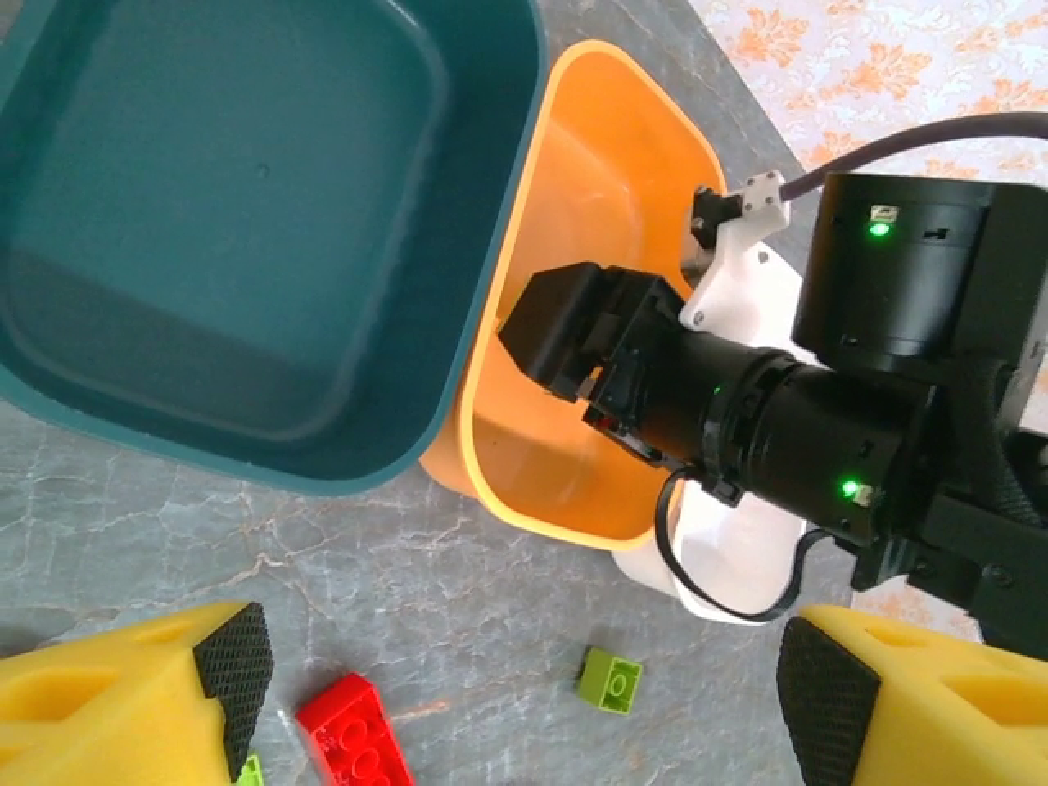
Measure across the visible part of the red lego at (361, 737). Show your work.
Actual size ~ 3.4 cm
Edges: (316, 756), (390, 726)
Size in pixels = sqrt((390 - 316)**2 + (756 - 726)**2) = 80 px
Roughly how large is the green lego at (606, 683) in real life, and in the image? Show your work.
Actual size ~ 3.2 cm
Edges: (598, 708), (616, 656)
Size in pixels = sqrt((616 - 598)**2 + (708 - 656)**2) = 55 px
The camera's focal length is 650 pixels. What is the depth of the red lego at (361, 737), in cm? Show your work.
Depth = focal length * actual size / size in pixels = 650 * 3.4 / 80 = 27.6 cm
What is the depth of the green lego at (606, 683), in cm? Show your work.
Depth = focal length * actual size / size in pixels = 650 * 3.2 / 55 = 37.8 cm
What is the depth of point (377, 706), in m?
0.286
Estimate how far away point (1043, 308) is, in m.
0.183
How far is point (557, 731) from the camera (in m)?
0.396
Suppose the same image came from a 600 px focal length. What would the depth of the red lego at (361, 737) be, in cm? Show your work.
Depth = focal length * actual size / size in pixels = 600 * 3.4 / 80 = 25.5 cm
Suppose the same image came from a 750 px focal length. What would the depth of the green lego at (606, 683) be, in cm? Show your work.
Depth = focal length * actual size / size in pixels = 750 * 3.2 / 55 = 43.6 cm
